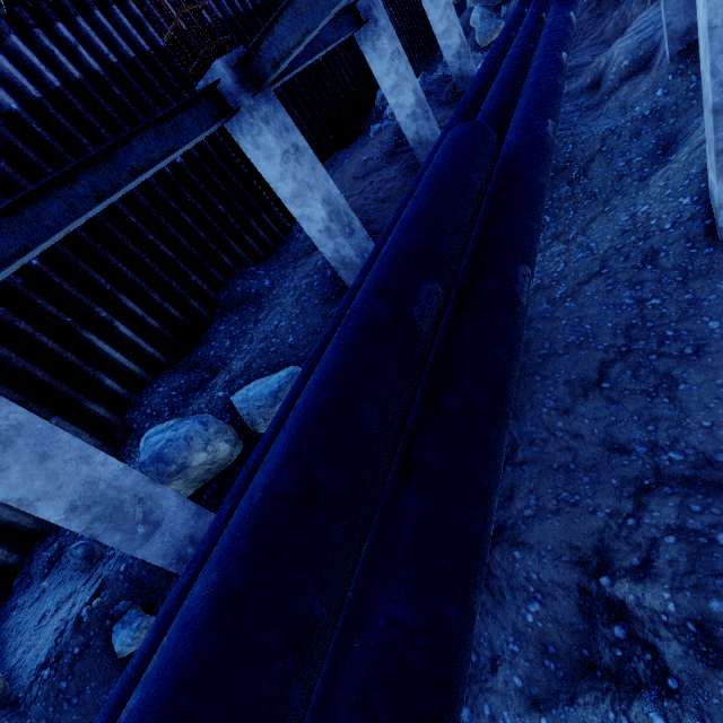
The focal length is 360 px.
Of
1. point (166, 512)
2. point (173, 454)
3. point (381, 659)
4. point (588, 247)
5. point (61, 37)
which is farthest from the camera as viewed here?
point (61, 37)

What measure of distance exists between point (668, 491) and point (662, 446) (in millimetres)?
439

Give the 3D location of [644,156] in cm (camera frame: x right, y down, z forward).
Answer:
(490, -355, 626)

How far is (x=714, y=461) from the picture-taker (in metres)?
2.97

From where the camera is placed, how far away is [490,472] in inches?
85.0

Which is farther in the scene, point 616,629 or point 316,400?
point 616,629

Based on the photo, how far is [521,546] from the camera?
10.4 feet

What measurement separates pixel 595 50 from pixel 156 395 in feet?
54.2

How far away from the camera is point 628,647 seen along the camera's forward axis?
250 centimetres

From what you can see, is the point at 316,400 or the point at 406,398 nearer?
the point at 316,400

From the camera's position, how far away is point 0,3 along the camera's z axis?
9.35 metres

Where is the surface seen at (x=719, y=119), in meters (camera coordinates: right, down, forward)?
(3.31, -2.24, 3.34)

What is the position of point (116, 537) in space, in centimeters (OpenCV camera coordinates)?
(-218, 156, 321)

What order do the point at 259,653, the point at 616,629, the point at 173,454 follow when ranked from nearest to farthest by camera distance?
the point at 259,653 → the point at 616,629 → the point at 173,454

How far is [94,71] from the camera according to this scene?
7539mm

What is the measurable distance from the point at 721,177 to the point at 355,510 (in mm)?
4868

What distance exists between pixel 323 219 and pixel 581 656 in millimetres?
5949

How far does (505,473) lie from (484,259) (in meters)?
2.17

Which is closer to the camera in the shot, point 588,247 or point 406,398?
point 406,398

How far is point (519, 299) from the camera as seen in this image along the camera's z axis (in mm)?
2979

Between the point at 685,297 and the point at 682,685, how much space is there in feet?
11.8

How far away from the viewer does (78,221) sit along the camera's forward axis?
3480mm

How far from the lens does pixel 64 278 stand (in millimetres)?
6766
